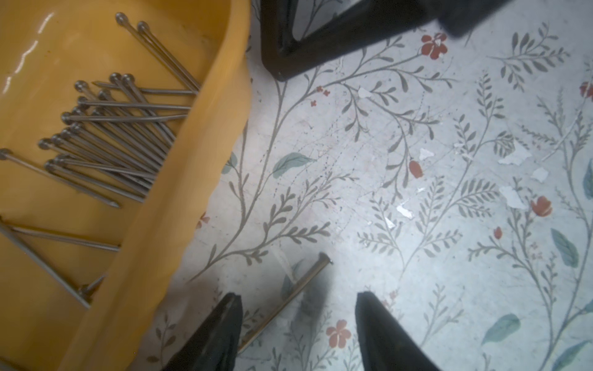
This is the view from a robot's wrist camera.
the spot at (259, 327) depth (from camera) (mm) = 117
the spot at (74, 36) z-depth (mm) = 129
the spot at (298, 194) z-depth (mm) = 125
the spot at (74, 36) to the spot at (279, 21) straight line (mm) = 138
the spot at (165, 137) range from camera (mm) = 121
